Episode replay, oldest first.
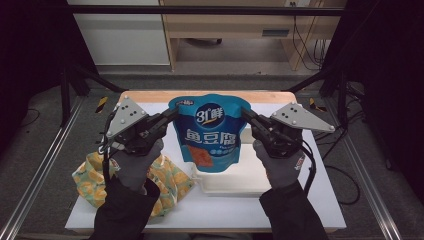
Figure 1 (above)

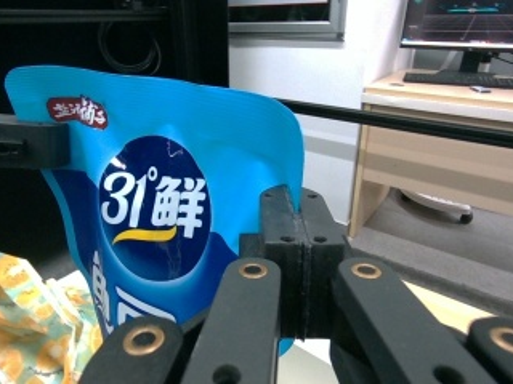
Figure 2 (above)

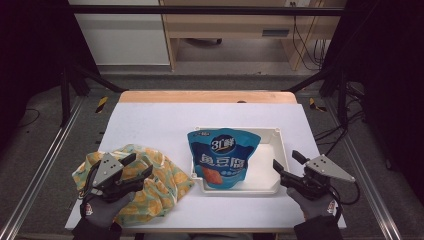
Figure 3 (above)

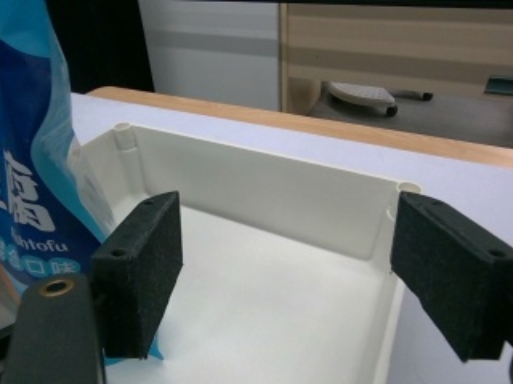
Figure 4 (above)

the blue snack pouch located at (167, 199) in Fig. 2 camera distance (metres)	0.17
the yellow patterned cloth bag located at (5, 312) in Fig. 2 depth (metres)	0.43
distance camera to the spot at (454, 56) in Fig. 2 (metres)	1.83
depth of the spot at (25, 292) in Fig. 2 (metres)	0.41
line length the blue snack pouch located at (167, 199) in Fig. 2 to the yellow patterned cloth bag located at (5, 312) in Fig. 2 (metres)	0.40
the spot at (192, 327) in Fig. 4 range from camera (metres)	0.26
